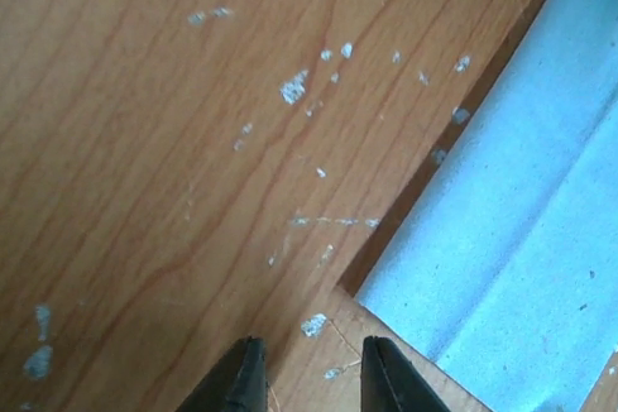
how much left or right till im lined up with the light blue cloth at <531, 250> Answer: 2.3 inches to the right.
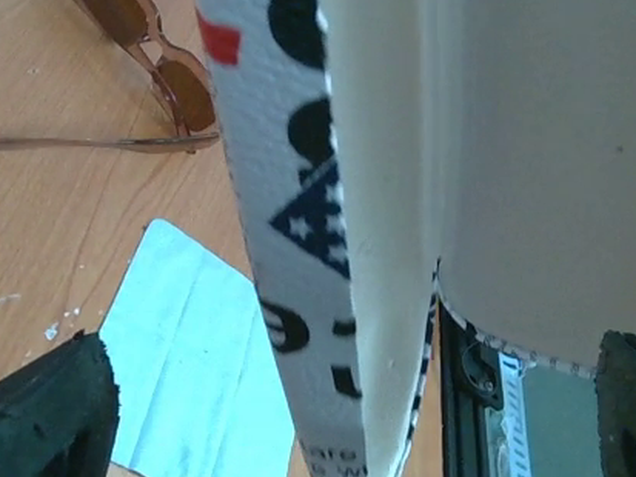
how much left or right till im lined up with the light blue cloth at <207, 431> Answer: 3.0 inches to the left.
